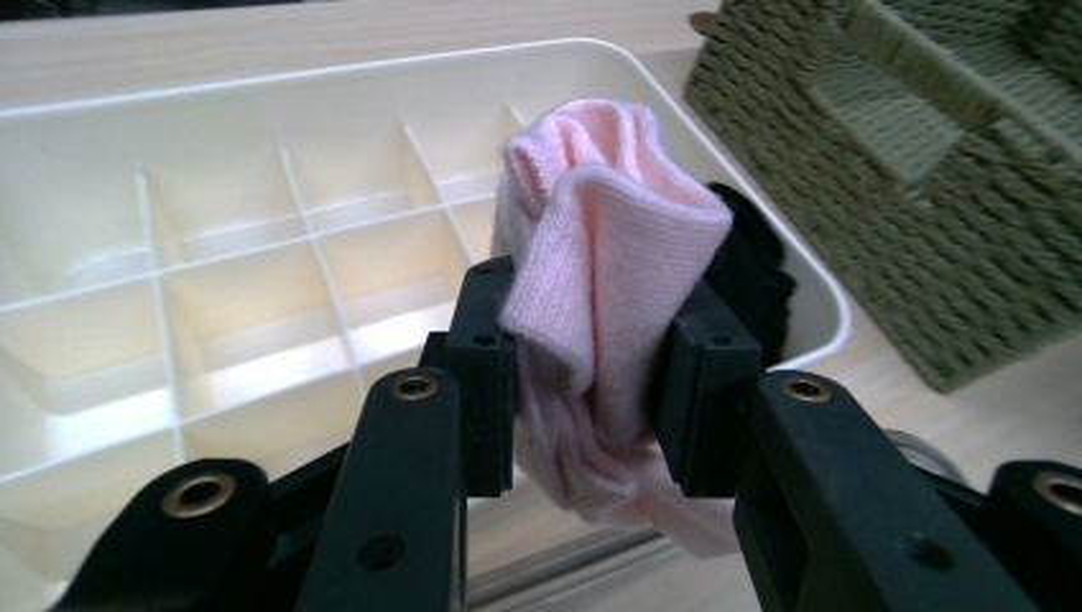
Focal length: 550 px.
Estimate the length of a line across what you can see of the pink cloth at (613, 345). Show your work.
Actual size ≈ 7.7 cm
Edge pixels: (610, 102), (616, 523)
Apparent size = √((616 - 610)² + (523 - 102)²) = 421 px
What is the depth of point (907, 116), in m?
0.44
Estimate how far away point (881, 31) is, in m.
0.26
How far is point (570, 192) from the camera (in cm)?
8.4
